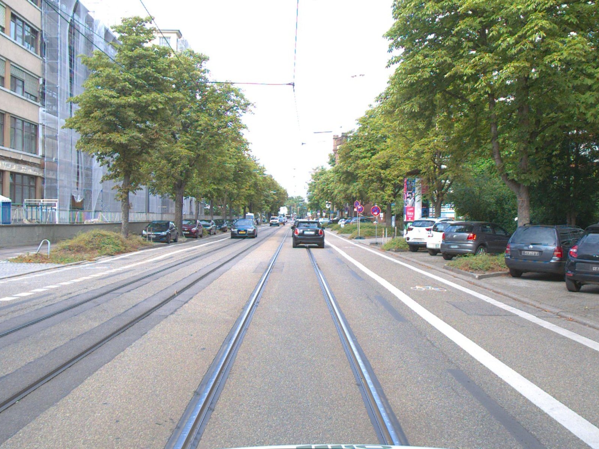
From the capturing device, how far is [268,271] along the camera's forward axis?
17752 millimetres

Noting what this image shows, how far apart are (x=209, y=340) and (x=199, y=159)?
3783 centimetres

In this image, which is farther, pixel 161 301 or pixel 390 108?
pixel 390 108

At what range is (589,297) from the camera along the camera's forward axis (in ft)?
41.2

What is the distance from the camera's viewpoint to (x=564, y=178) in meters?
27.2

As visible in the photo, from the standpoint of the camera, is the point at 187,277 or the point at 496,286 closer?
the point at 496,286

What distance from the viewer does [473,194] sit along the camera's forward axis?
39.0 m

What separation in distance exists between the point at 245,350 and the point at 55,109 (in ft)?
165

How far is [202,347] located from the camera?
23.2ft

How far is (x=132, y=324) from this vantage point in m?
8.83

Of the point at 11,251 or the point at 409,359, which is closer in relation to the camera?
the point at 409,359

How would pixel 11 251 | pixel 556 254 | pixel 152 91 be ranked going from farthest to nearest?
pixel 152 91 → pixel 11 251 → pixel 556 254

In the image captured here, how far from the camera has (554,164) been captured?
24159 mm

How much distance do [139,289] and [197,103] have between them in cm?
3213

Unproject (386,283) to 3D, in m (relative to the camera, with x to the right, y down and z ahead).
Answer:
(2.07, 1.35, 14.38)

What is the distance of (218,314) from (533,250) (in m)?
9.78

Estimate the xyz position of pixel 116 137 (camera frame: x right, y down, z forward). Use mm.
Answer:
(-8581, -3887, 28462)

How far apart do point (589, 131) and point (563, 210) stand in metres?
7.12

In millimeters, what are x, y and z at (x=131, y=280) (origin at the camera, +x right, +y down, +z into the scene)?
(-4082, 1297, 14818)

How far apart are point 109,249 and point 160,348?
20147 mm

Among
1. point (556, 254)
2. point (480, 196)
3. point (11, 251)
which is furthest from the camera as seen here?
point (480, 196)

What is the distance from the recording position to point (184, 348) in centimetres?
705

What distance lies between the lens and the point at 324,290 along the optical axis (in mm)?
12921
